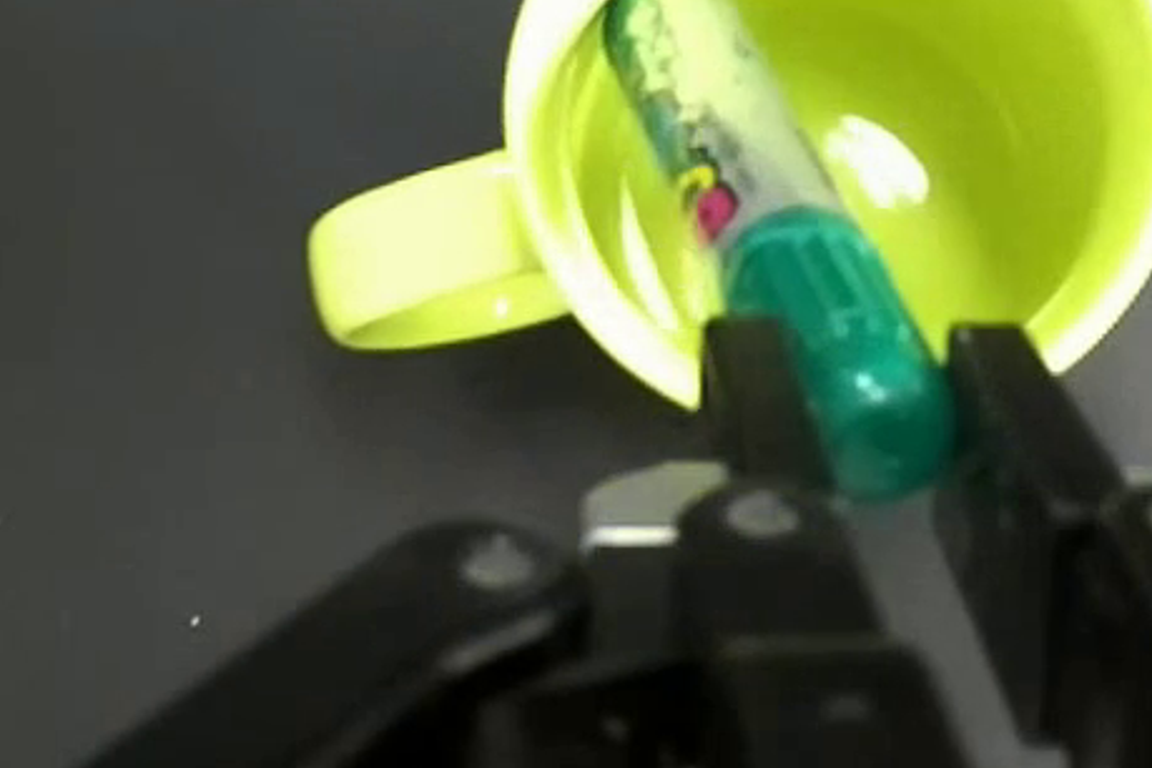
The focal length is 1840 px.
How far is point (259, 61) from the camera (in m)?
0.34
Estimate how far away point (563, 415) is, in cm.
32.9
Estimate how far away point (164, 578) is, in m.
0.33
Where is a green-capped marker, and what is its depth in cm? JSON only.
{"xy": [799, 269], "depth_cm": 18.5}
